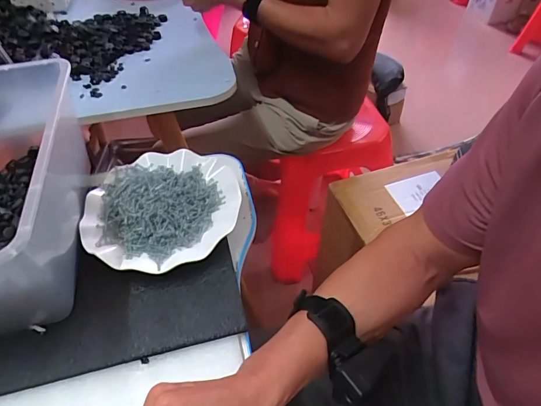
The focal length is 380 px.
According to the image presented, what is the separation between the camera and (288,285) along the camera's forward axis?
1.17 meters

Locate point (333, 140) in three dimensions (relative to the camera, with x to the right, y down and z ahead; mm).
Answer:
(140, -139, 850)

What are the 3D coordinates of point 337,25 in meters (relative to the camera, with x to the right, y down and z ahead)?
(0.100, -0.264, 0.567)

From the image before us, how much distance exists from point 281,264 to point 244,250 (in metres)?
0.68

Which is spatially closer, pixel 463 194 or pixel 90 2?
pixel 463 194

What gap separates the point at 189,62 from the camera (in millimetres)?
639

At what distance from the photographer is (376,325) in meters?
0.37

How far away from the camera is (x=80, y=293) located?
391 mm

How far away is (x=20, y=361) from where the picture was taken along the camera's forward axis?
0.36m

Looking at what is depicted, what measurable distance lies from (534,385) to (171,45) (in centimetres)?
70.0

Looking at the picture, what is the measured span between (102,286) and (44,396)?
0.352 ft

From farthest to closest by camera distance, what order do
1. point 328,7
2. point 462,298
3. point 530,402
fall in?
point 328,7 > point 462,298 > point 530,402

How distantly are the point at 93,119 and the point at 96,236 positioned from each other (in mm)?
191

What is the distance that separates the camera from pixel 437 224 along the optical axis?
14.62 inches

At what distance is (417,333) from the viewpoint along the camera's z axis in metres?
0.47

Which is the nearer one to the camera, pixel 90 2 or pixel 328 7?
pixel 328 7

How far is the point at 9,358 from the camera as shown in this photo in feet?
1.18

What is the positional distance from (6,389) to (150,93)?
0.40 m

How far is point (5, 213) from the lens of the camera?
0.47 m

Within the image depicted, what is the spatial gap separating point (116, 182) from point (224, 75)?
232mm

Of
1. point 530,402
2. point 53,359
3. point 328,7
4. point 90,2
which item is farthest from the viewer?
point 90,2

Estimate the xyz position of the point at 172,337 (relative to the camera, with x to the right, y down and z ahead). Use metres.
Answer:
(-0.095, 0.130, 0.370)
